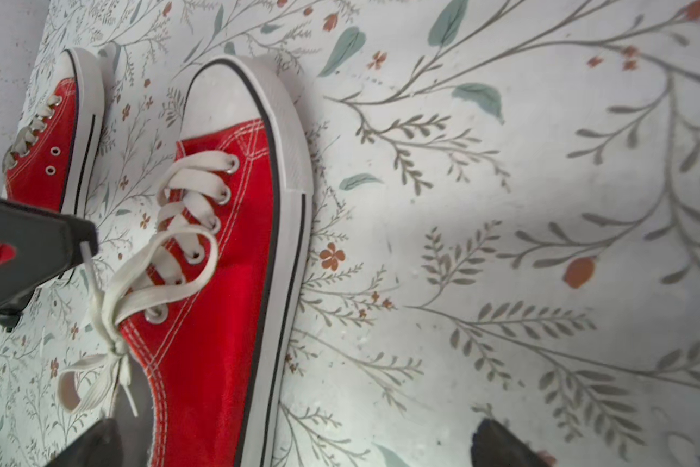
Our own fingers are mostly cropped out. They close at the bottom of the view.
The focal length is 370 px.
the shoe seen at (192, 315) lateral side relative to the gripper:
Left
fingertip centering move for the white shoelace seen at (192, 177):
Left: 2.2 inches / up: 1.2 inches
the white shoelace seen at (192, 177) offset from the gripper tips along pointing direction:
4.5 inches
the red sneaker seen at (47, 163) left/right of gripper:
Left
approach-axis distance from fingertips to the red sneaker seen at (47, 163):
11.3 inches
